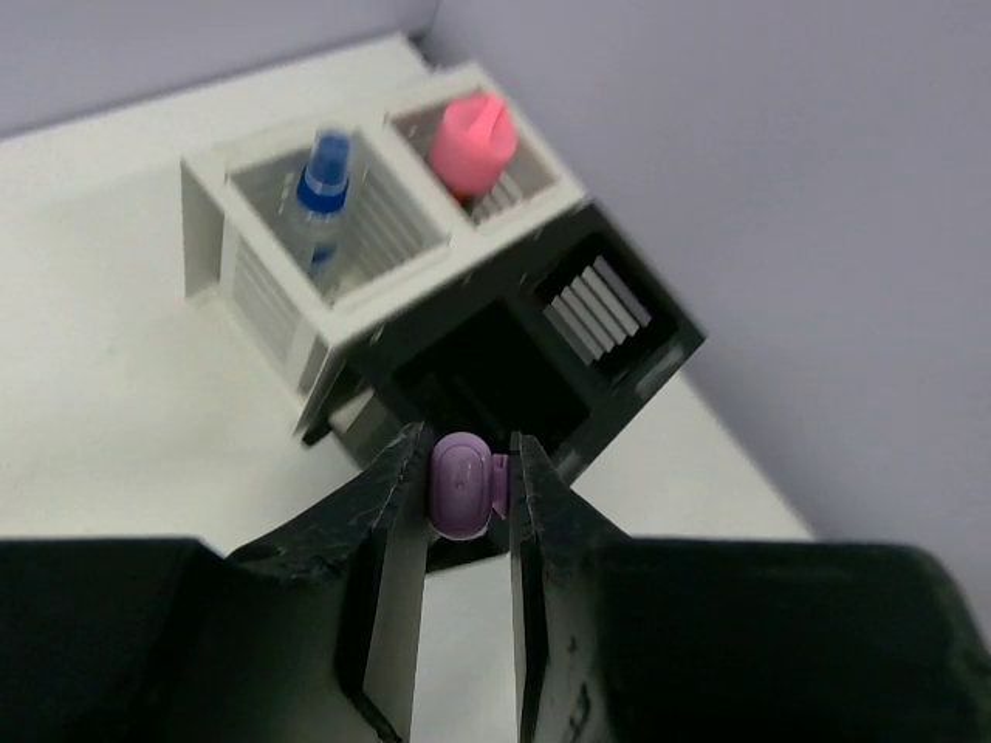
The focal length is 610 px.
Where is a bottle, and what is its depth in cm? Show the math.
Position in the image: (312, 215)
Edges: (283, 203), (341, 213)
Apparent size = √((341 − 283)² + (213 − 203)²) = 59 px
Real size ≈ 2.8 cm
Distance = focal length × real size ÷ apparent size = 610 × 2.8 ÷ 59 = 28.9 cm
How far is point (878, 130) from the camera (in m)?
0.373
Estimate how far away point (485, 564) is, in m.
0.385
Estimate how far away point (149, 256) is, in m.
0.368
